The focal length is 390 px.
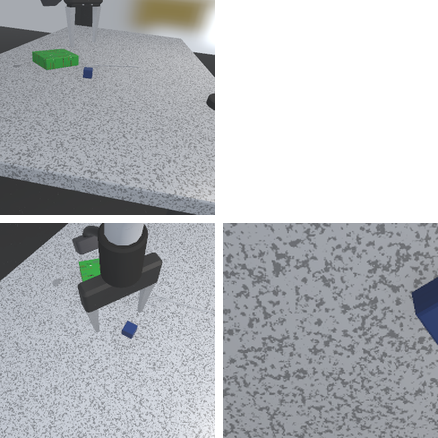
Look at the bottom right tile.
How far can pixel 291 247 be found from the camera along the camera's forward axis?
0.199 meters

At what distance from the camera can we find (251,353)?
0.237m

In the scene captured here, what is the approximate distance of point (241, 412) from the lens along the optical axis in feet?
0.868

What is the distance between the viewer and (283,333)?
0.227 m

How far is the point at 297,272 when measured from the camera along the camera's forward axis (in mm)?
206
